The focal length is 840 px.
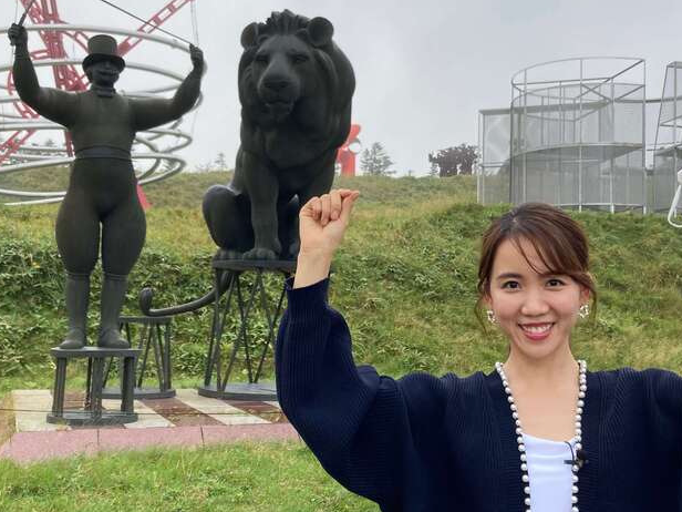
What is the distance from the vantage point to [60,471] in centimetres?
363

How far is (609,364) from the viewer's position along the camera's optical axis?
9656 mm

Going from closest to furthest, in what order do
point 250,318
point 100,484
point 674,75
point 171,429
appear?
point 100,484 → point 171,429 → point 250,318 → point 674,75

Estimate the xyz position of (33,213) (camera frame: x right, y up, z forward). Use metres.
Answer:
(-4.94, 0.69, 14.02)

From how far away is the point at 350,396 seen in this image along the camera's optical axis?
4.61ft

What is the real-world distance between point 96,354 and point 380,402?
3.37 m

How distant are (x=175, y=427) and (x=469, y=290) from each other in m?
7.36

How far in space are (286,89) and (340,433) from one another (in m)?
3.56

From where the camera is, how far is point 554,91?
15.5 metres

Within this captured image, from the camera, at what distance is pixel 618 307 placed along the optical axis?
11652 millimetres

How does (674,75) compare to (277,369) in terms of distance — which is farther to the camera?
(674,75)

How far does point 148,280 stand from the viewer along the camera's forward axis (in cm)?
1031

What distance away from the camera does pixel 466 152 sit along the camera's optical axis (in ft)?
119

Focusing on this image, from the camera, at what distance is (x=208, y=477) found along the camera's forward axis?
3760 millimetres

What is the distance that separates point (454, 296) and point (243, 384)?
209 inches

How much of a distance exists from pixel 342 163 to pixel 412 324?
18882 millimetres

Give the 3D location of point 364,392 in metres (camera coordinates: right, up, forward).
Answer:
(0.04, -0.23, 1.42)

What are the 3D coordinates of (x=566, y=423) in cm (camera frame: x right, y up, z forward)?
(40, -29, 146)

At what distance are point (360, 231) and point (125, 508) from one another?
10.1m

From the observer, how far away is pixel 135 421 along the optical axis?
4.70 metres

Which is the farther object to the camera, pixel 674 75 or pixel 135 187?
pixel 674 75

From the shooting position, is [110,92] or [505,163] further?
[505,163]

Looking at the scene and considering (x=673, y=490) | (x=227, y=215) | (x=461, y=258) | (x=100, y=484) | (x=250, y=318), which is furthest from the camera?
(x=461, y=258)
